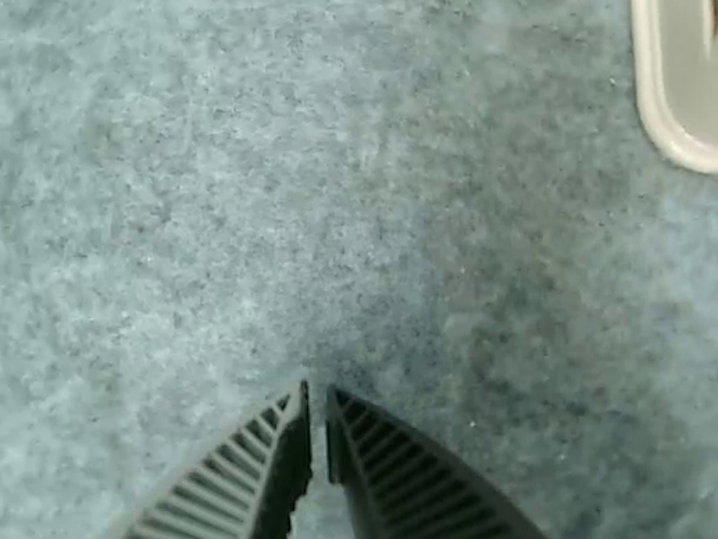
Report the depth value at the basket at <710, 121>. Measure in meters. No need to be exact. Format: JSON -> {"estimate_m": 0.13}
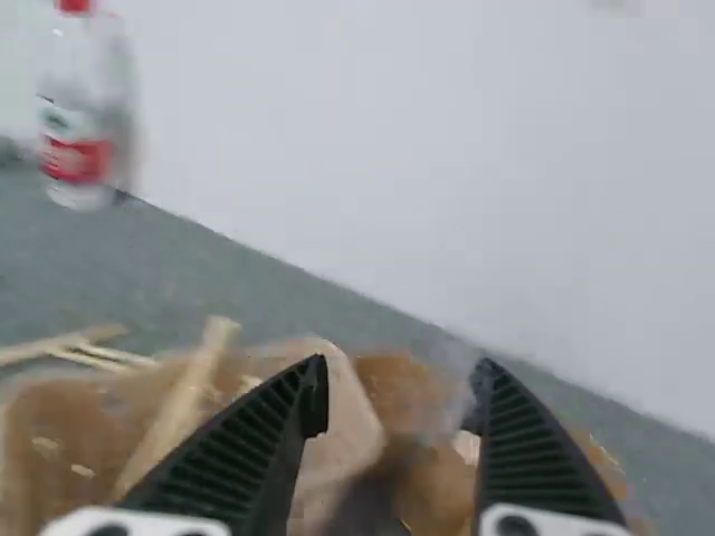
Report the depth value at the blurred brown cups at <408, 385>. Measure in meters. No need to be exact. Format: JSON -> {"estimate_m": 0.35}
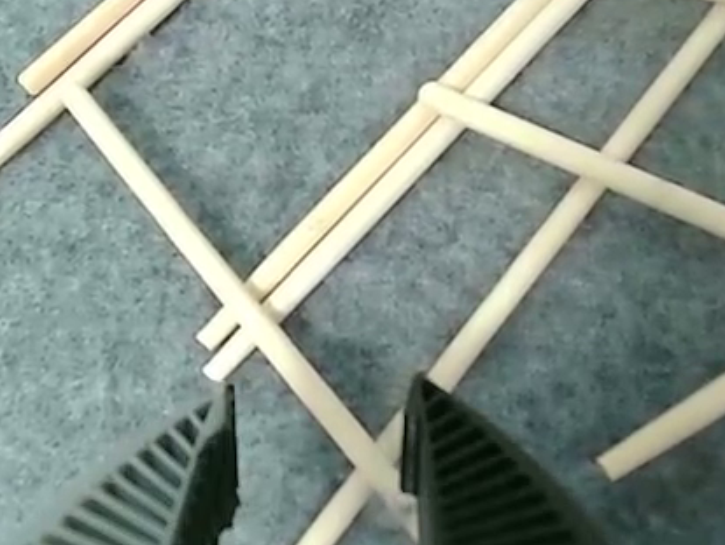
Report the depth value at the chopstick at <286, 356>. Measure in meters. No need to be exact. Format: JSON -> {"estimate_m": 0.16}
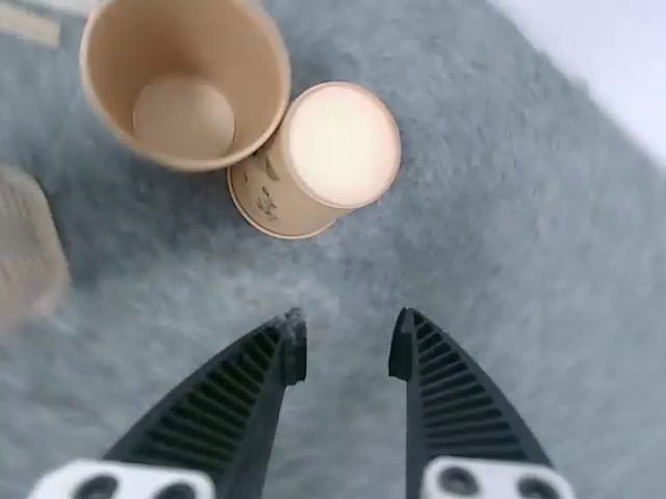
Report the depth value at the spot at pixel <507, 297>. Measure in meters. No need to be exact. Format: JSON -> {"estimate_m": 0.33}
